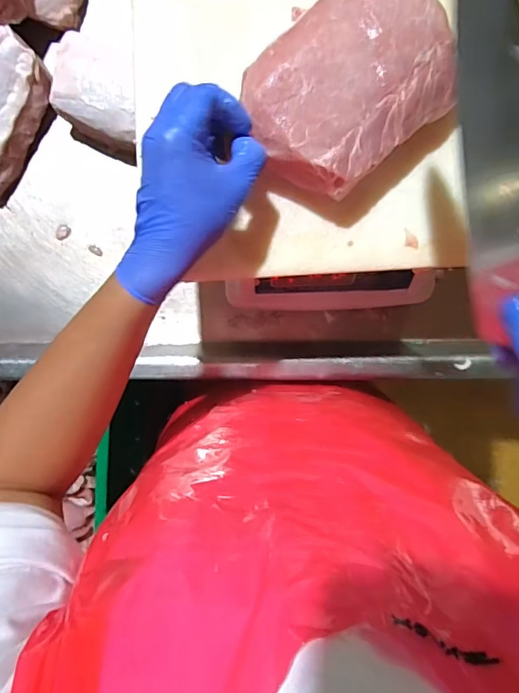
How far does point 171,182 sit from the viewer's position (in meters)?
0.30

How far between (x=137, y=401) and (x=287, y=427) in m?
0.51

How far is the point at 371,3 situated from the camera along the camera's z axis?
1.110 feet

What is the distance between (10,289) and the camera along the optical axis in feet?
1.85

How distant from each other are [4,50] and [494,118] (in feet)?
1.69

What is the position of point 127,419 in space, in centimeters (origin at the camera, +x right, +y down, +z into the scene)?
(-24.0, 12.7, 83.2)

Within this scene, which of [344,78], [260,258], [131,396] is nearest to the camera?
[344,78]

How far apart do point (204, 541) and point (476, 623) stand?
4.76 inches

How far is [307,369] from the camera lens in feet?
1.84

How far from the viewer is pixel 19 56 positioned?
486 mm

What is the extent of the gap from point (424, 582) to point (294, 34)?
372mm

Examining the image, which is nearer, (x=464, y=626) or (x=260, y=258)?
(x=464, y=626)

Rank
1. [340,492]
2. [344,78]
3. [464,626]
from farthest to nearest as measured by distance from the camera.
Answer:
[344,78]
[340,492]
[464,626]

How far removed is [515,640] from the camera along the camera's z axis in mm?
214

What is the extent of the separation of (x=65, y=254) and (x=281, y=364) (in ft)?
0.99

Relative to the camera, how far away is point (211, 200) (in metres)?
0.31

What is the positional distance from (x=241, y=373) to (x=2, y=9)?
0.51m

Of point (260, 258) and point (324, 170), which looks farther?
point (260, 258)

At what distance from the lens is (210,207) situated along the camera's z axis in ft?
1.02

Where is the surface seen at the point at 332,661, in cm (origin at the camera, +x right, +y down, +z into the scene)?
(2.4, 10.9, 17.9)

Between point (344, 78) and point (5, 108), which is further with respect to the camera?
point (5, 108)

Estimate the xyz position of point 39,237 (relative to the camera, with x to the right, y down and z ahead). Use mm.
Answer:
(-282, -139, 559)

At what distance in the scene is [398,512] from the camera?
0.928 feet
